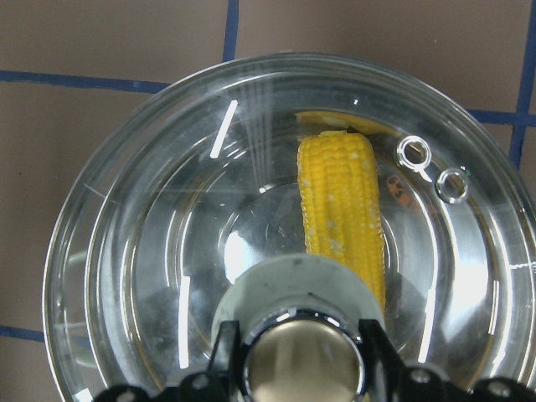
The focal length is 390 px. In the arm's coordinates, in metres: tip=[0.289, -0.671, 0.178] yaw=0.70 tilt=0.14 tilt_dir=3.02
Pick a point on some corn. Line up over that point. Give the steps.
Corn: at (337, 180)
Where the gripper would land: (298, 341)
Error right in the picture ≈ 0.023 m
Error up in the picture ≈ 0.069 m
Picture right, in the arm's axes = (cos(yaw), sin(yaw)) = (cos(0.70), sin(0.70)) = (0.765, 0.644)
Picture up, in the arm's axes = (-sin(yaw), cos(yaw)) = (-0.644, 0.765)
Move = error right · picture right + error up · picture up = 0.023 · (0.765, 0.644) + 0.069 · (-0.644, 0.765) = (-0.027, 0.068) m
Target = tip + move = (0.289, -0.671) + (-0.027, 0.068) = (0.262, -0.603) m
Distance to move = √((-0.027)² + 0.068²) = 0.073 m
Lined up to begin with (within 0.02 m)? 0.073 ≥ 0.02, so no
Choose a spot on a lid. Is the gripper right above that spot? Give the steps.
Lid: at (185, 200)
Where the gripper would land: (298, 341)
Error right in the picture ≈ -0.075 m
Error up in the picture ≈ 0.059 m
Picture right, in the arm's axes = (cos(yaw), sin(yaw)) = (cos(0.70), sin(0.70)) = (0.765, 0.644)
Picture up, in the arm's axes = (-sin(yaw), cos(yaw)) = (-0.644, 0.765)
Move = error right · picture right + error up · picture up = -0.075 · (0.765, 0.644) + 0.059 · (-0.644, 0.765) = (-0.095, -0.003) m
Target = tip + move = (0.289, -0.671) + (-0.095, -0.003) = (0.194, -0.674) m
Distance to move = √((-0.095)² + (-0.003)²) = 0.095 m
Lined up (within 0.02 m)? 0.095 ≥ 0.02, so no
